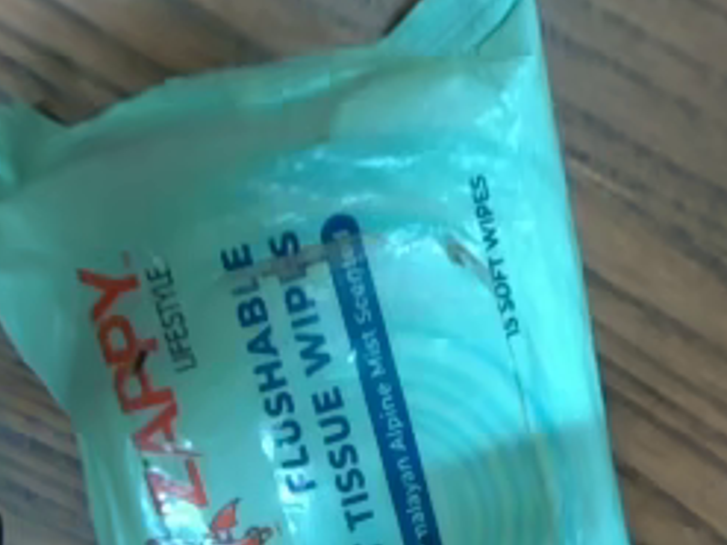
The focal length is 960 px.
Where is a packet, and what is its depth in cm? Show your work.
Location: (269, 251)
Edges: (80, 441), (587, 334)
Apparent span = sqrt((587 - 80)^2 + (441 - 334)^2) = 518 px
Real span ≈ 6.6 cm
Distance from the camera = focal length * real span / apparent span = 960 * 6.6 / 518 = 12.2 cm
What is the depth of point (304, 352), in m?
0.117
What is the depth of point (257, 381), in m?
0.117
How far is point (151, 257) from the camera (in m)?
0.113
